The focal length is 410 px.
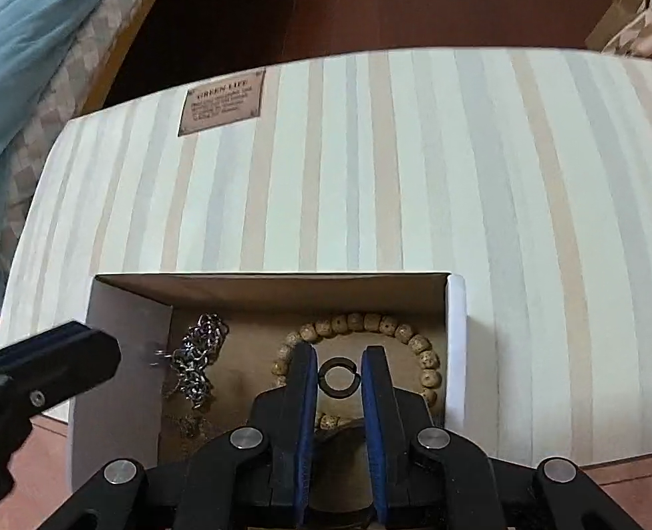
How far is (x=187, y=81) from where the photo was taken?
1.02 meters

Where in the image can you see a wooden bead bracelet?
(408,334)

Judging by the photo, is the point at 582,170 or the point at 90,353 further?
the point at 582,170

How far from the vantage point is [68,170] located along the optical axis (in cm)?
34.7

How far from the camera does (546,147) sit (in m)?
0.21

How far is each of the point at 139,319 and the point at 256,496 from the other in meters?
0.18

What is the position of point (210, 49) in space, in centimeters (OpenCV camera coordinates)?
(-33.5, -61.5, 103.5)

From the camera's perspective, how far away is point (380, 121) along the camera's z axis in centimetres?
24.7

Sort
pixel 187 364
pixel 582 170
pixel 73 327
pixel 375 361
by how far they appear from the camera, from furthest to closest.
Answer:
pixel 187 364, pixel 582 170, pixel 73 327, pixel 375 361

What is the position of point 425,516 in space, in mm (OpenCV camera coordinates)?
(19, 50, 69)

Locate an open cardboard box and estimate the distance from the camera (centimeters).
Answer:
(268,285), 17.2 centimeters

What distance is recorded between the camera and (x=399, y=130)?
0.24 m

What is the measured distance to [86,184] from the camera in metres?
0.33

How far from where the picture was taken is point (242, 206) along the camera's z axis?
260 mm

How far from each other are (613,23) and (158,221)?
748 millimetres

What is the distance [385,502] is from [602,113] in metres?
0.25

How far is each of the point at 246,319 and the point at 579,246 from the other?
0.616 ft

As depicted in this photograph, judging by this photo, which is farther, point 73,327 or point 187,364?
point 187,364

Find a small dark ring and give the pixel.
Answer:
(338, 379)

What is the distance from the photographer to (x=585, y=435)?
0.523 feet

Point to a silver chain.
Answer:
(198, 354)
